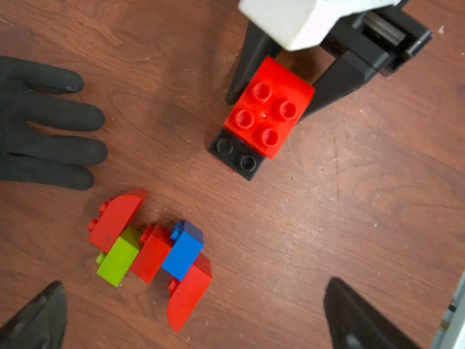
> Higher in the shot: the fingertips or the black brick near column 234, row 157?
the black brick near column 234, row 157
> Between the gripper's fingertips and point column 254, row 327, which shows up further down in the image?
point column 254, row 327
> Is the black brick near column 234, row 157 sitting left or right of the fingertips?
right
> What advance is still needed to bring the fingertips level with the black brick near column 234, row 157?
9.4 cm
